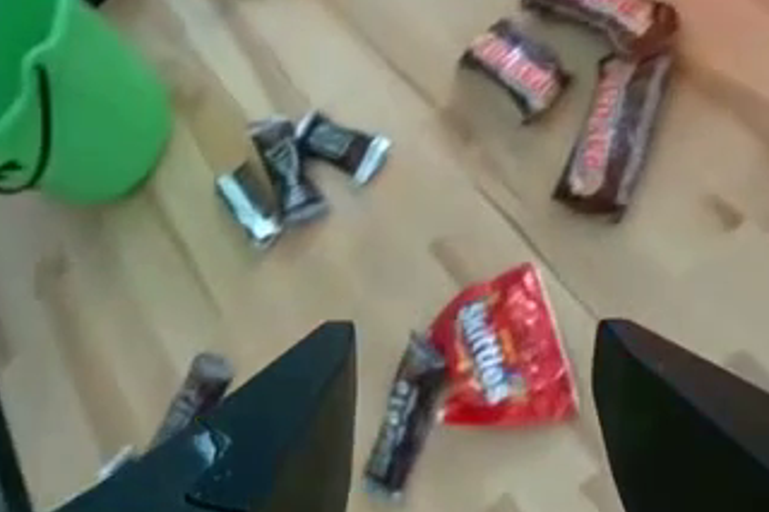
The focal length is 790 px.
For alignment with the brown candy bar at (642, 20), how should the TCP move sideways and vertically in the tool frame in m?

0.105 metres to the right, then 0.014 metres up

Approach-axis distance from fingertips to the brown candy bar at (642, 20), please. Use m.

approx. 0.333 metres

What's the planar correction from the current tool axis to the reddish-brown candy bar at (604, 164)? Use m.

0.082 metres to the right, then 0.054 metres down

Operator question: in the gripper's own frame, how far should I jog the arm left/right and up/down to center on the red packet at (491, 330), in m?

0.024 metres to the right, then 0.134 metres down

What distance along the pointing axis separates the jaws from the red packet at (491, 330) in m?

approx. 0.264 metres

